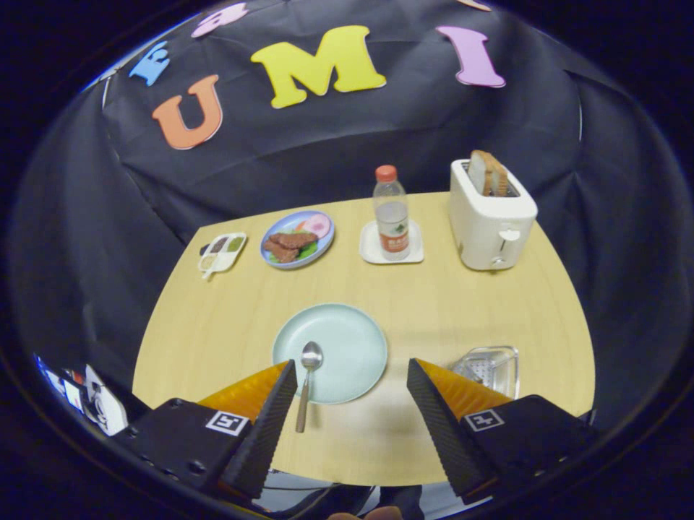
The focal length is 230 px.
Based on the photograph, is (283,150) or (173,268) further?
(173,268)

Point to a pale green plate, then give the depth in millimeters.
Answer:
[352,339], 371 millimeters

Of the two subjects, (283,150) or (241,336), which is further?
(283,150)

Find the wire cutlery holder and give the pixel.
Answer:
[494,364]

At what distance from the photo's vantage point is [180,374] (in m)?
0.359

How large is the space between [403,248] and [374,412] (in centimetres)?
34.5

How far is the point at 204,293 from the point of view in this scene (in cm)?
54.0

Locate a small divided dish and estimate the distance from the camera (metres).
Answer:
(221, 253), 0.615 metres

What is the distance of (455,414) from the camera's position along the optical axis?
6.9 cm

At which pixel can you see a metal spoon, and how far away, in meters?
[306, 390], 0.298 meters

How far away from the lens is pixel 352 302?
17.07 inches

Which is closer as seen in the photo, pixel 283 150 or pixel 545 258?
pixel 545 258

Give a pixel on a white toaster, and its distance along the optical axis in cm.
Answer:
(490,220), 30.9 cm

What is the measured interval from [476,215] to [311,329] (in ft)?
1.183

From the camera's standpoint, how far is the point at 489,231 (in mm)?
324

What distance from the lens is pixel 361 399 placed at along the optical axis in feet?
0.964

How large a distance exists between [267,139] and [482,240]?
2.196ft

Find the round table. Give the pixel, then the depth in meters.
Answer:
(215,325), 0.455 meters

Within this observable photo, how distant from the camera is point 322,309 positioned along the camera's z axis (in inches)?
16.16

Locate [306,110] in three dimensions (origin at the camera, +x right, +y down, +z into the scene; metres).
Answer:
(-0.120, -0.494, 0.528)

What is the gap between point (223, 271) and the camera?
0.587 metres

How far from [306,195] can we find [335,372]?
64.7 centimetres

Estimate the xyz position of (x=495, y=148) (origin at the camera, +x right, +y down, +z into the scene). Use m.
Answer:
(0.468, -0.412, 0.540)
